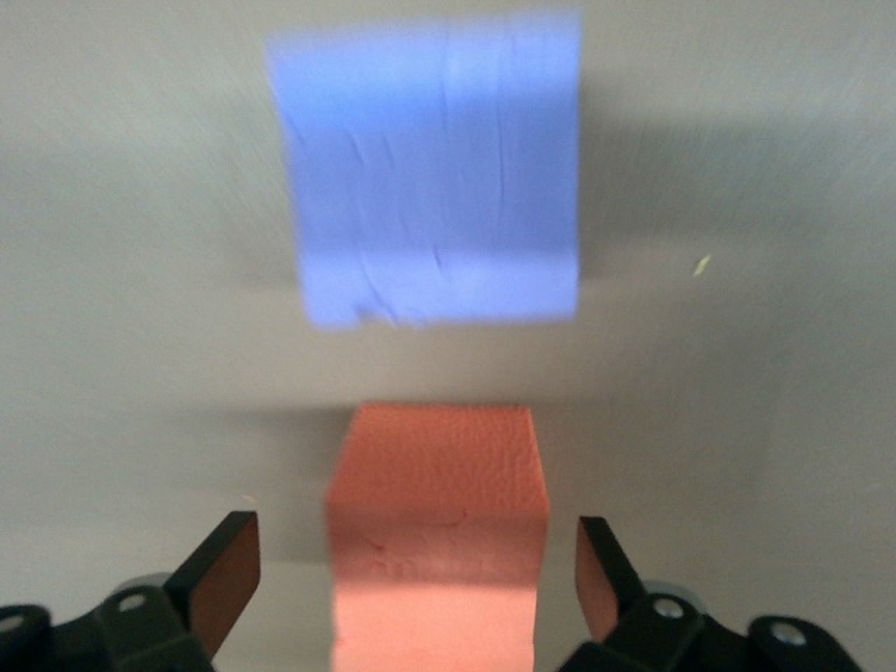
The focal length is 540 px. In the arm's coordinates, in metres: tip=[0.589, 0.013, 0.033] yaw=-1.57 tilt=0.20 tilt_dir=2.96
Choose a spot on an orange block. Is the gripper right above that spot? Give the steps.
Orange block: pixel (437, 497)
Spot straight below the gripper: (418, 547)
Offset right in the picture ~ 0.008 m
Offset up in the picture ~ 0.027 m
Picture right, in the arm's axes = (cos(yaw), sin(yaw)) = (cos(-1.57), sin(-1.57)) = (0.001, -1.000)
Picture up, in the arm's axes = (-sin(yaw), cos(yaw)) = (1.000, 0.001)
Move = offset right * picture right + offset up * picture up = 0.008 * (0.001, -1.000) + 0.027 * (1.000, 0.001) = (0.027, -0.008) m
Goal = tip + move = (0.589, 0.013) + (0.027, -0.008) = (0.616, 0.005) m
Distance to move = sqrt(0.027**2 + (-0.008)**2) = 0.028 m
Lined up (within 0.02 m)? 0.028 >= 0.02, so no
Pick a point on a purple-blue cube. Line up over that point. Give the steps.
Purple-blue cube: pixel (430, 133)
Spot straight below the gripper: (418, 547)
Offset right in the picture ~ 0.009 m
Offset up in the picture ~ 0.115 m
Picture right, in the arm's axes = (cos(yaw), sin(yaw)) = (cos(-1.57), sin(-1.57)) = (0.001, -1.000)
Picture up, in the arm's axes = (-sin(yaw), cos(yaw)) = (1.000, 0.001)
Move = offset right * picture right + offset up * picture up = 0.009 * (0.001, -1.000) + 0.115 * (1.000, 0.001) = (0.115, -0.009) m
Goal = tip + move = (0.589, 0.013) + (0.115, -0.009) = (0.704, 0.004) m
Distance to move = sqrt(0.115**2 + (-0.009)**2) = 0.115 m
Lined up before moving (within 0.02 m)? 0.115 >= 0.02, so no
